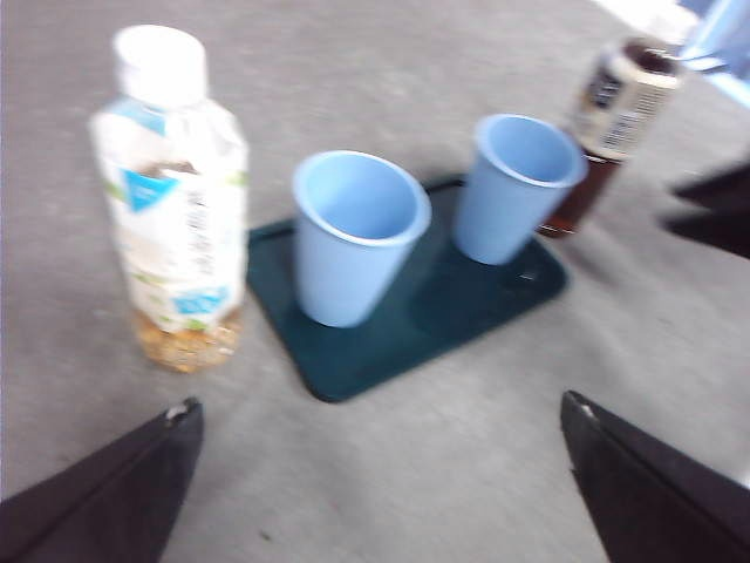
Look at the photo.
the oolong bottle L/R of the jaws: left
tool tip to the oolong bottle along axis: 0.12 metres
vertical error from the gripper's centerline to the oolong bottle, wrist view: up: 0.02 metres
